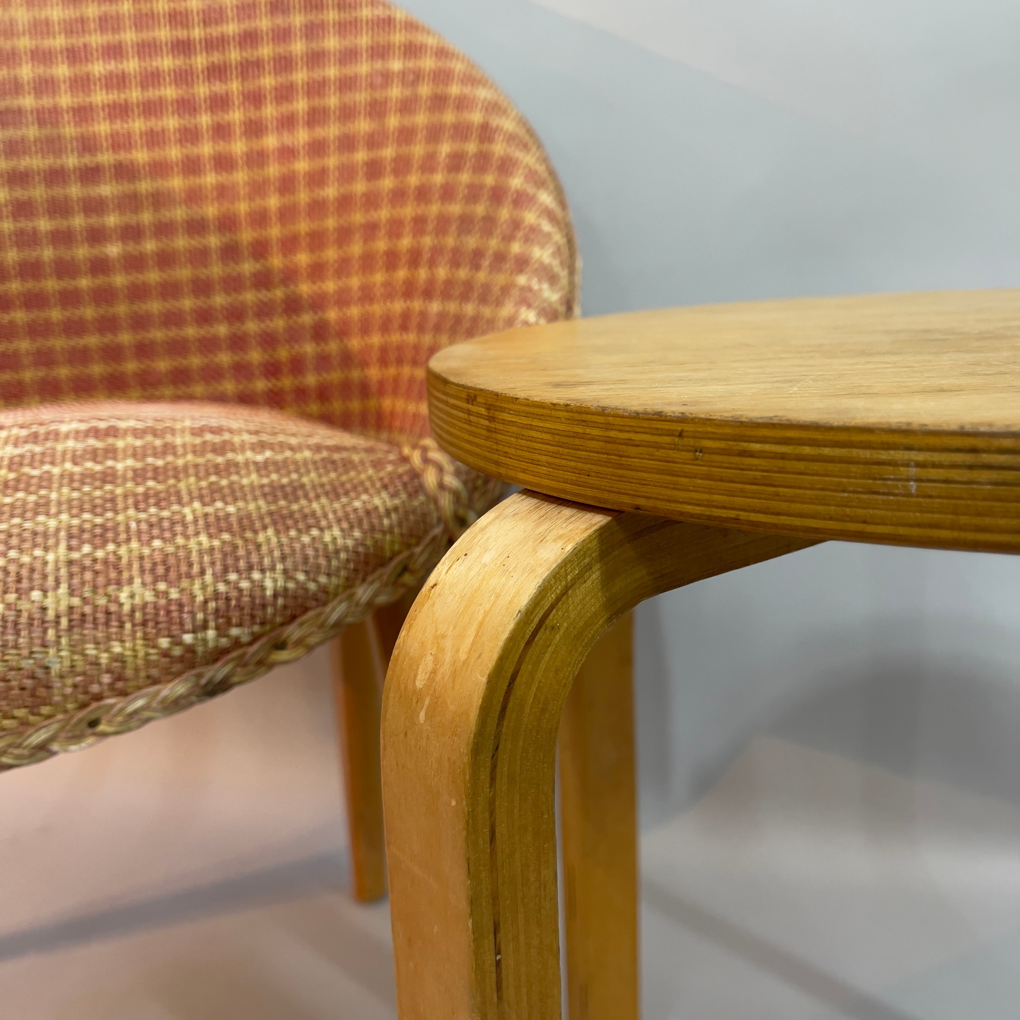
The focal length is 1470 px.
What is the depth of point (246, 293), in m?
1.05
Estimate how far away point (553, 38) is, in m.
1.18
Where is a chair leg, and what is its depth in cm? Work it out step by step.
Position in the image: (364, 735)
Edge pixels: (361, 898), (376, 610)
Span in the image = √((376 - 361)² + (898 - 610)²) = 288 px
Actual span ≈ 22.0 cm
Depth = focal length × actual span / span in the image = 1470 × 22.0 / 288 = 112.3 cm
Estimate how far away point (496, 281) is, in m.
0.90
